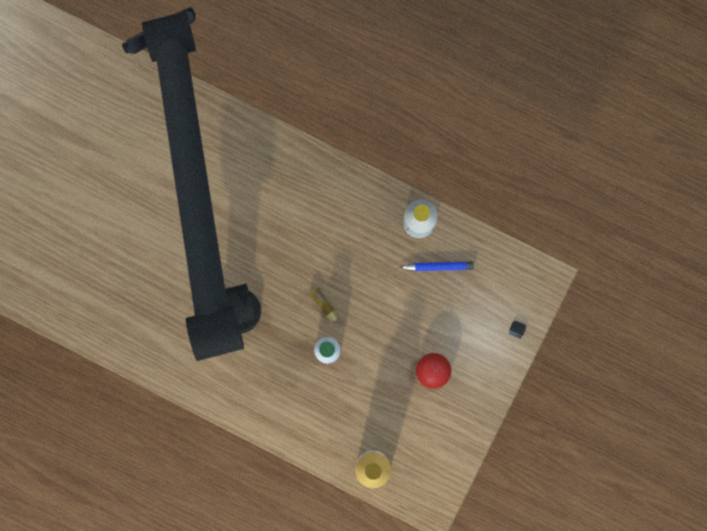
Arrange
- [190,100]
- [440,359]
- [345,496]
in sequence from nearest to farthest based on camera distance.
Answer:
[190,100]
[440,359]
[345,496]

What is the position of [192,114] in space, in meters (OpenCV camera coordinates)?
(-0.251, -0.235, 2.530)

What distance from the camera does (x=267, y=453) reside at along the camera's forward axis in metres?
3.931

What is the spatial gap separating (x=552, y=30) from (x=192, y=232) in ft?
5.952

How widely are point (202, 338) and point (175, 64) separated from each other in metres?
0.465

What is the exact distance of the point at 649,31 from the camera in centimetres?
401.6

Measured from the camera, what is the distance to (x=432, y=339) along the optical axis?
3105 mm

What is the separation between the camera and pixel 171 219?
123.15 inches

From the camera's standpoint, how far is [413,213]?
9.821ft

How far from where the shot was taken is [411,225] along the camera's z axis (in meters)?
3.010

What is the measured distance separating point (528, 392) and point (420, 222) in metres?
1.067

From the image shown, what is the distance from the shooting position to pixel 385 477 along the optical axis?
2939 millimetres

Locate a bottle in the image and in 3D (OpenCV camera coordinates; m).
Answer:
(420,219), at (0.122, -0.085, 2.971)

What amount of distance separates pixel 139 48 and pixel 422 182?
54.01 inches

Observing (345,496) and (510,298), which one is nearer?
(510,298)

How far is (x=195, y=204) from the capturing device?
8.077ft

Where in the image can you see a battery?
[324, 305]

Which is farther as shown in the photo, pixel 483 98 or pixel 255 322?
pixel 483 98

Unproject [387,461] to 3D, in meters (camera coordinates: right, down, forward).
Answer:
(0.062, 0.356, 2.950)
